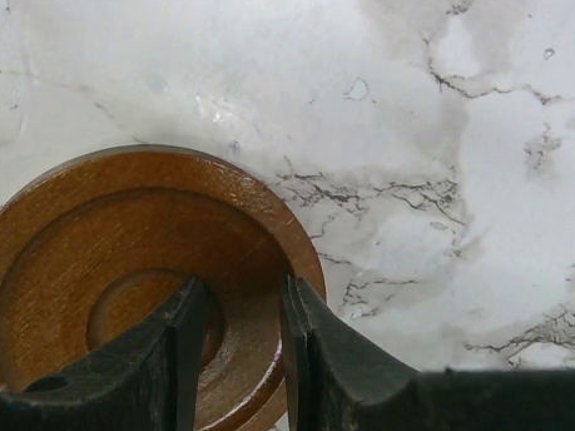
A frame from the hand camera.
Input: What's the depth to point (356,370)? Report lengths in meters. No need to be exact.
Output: 0.08
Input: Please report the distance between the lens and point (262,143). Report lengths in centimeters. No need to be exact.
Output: 15
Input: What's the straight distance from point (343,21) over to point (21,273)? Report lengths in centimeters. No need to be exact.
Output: 12
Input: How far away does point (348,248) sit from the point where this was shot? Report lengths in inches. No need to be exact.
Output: 7
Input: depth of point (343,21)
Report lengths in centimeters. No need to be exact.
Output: 15
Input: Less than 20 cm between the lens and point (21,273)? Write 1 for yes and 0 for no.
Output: 1
